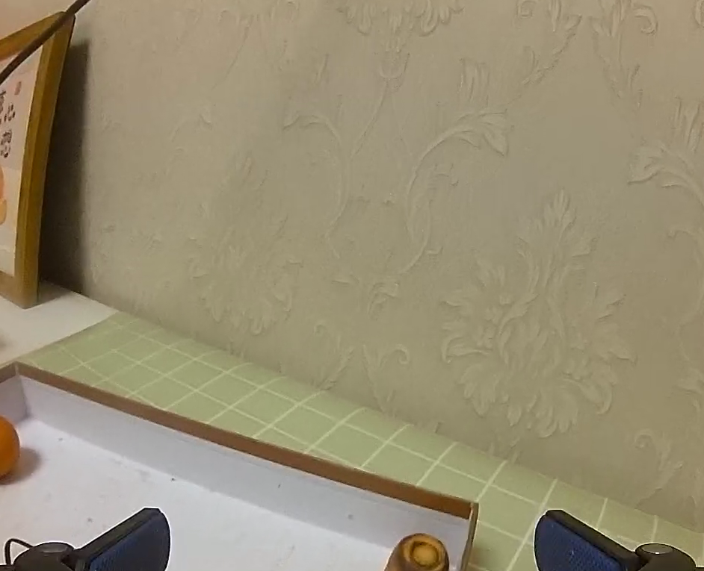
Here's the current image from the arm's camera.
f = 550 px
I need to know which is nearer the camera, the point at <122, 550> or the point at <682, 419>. the point at <122, 550>
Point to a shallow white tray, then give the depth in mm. <243, 443>, 298 mm
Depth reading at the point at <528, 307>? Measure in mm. about 370 mm
